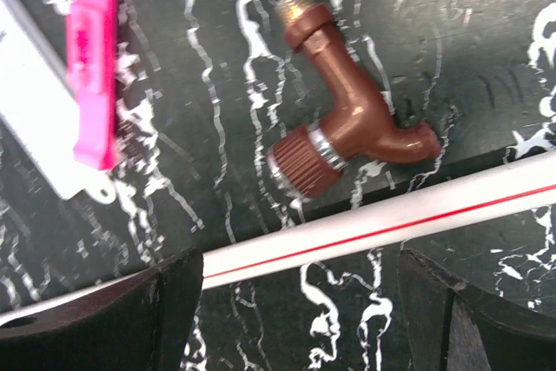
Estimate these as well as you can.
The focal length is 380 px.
forward gap from the fingertips along the gripper's pointing direction to the brown faucet (metres) = 0.071
hand lateral shift for the brown faucet (metres; use signs: + is right) = +0.028
